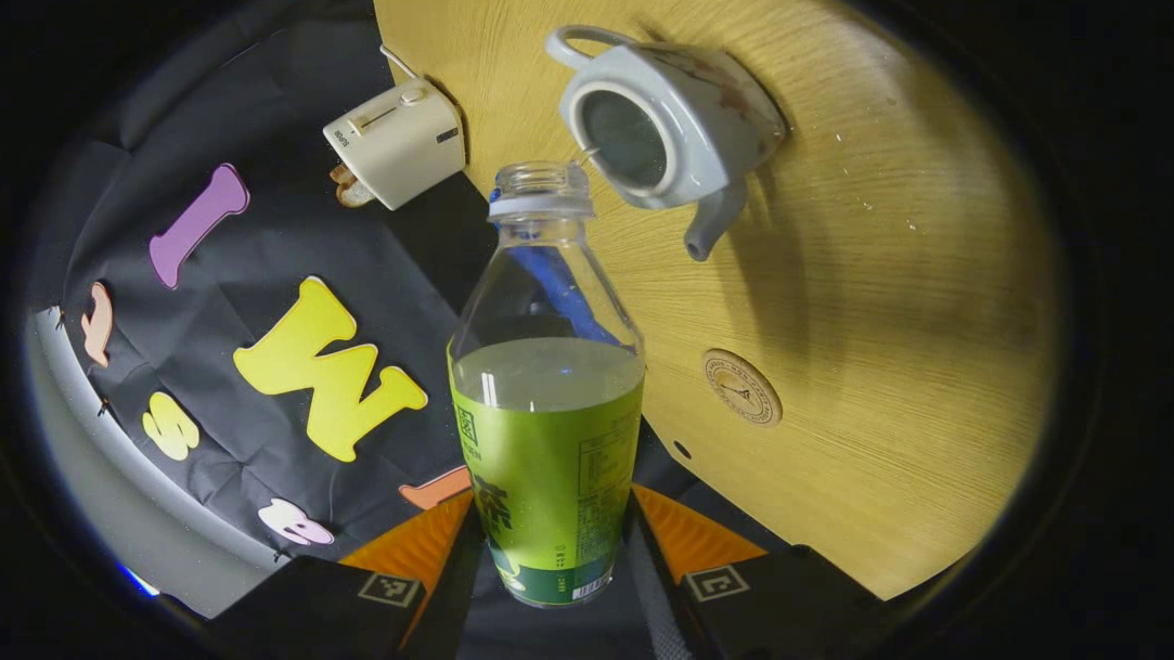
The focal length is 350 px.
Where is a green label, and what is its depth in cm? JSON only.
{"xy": [551, 458], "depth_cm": 8.5}
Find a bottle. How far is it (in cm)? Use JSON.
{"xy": [545, 350], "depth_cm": 8.2}
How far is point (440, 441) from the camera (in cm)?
65.7
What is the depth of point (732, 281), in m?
0.208
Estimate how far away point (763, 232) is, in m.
0.151
